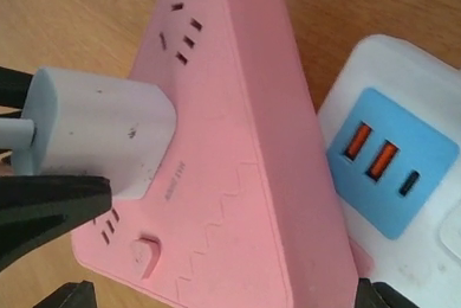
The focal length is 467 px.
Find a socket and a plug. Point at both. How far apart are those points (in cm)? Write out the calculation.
Socket: pixel (238, 158), depth: about 13.6 cm
Plug: pixel (97, 127), depth: about 14.2 cm
Gap in the image plane: about 4.4 cm
Depth gap = 14.2 - 13.6 = 0.6 cm
Straight-line distance = sqrt(gap in the image plane^2 + depth gap^2) = sqrt(4.4^2 + 0.6^2) = 4.4 cm
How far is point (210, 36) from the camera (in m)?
0.15
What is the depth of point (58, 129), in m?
0.13
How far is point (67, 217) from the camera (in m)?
0.15
